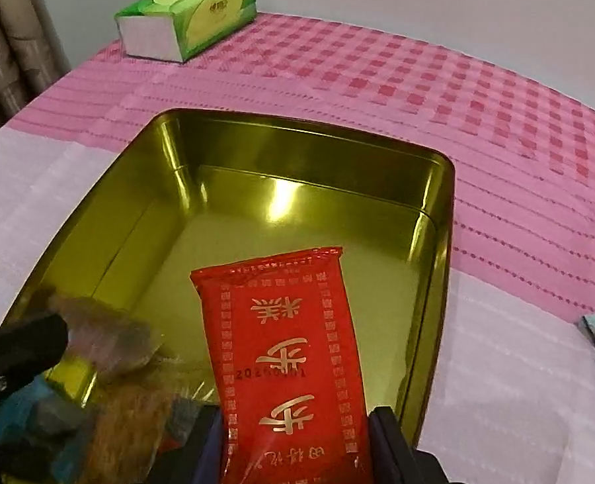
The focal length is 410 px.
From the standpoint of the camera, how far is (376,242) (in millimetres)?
225

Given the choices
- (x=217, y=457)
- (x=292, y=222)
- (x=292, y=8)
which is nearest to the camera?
(x=217, y=457)

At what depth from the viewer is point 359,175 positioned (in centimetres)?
23.3

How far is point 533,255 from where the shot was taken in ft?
0.72

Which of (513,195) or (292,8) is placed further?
(292,8)

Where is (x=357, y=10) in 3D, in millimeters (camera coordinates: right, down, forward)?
(68, -274, 418)

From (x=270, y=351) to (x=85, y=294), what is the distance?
127 millimetres

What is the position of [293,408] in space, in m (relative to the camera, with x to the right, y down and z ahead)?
(-0.001, 0.050, 0.115)

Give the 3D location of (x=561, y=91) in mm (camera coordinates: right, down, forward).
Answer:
(283, -178, 356)

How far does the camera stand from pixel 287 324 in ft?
0.45

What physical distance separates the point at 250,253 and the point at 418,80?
243mm

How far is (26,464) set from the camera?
14.5 cm

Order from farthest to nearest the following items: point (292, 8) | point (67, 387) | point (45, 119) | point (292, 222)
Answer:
1. point (292, 8)
2. point (45, 119)
3. point (292, 222)
4. point (67, 387)

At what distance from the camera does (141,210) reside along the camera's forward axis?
0.24 metres

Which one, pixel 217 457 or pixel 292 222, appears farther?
pixel 292 222

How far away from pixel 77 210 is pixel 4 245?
116 millimetres

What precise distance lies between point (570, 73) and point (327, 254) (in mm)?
380

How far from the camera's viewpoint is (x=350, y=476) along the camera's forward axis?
10.1cm

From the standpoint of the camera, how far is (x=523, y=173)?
26.8cm

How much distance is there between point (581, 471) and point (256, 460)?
0.533 feet

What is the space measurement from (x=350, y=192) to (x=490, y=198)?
3.78 inches

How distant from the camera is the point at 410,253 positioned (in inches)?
8.67

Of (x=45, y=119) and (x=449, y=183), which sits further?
(x=45, y=119)
